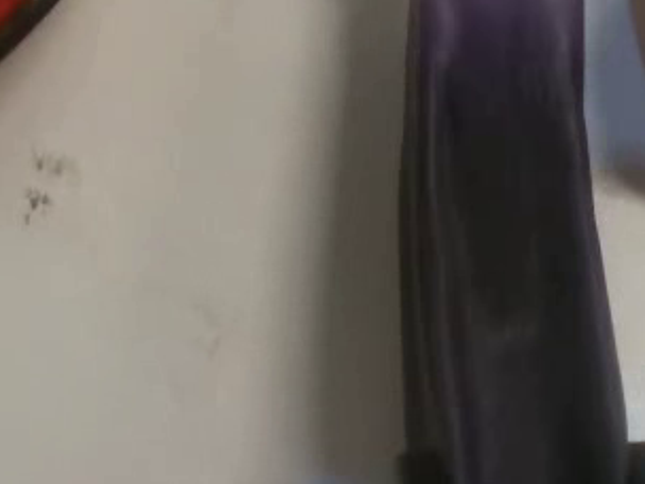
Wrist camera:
<question>Can you tell how much farther the camera is from the spot at (438, 35) than from the spot at (465, 480) (centimeters)?</question>
<answer>Approx. 3.0 cm</answer>
<question>Estimate depth: the spot at (643, 463). (in centimeters)</question>
<answer>Approx. 17.4 cm</answer>
<question>Depth of the spot at (41, 217) from the viewer (centimeters)?</question>
<answer>Approx. 24.5 cm</answer>
<question>What is the depth value of the spot at (489, 289) (centimeters)?</question>
<answer>Approx. 18.8 cm</answer>
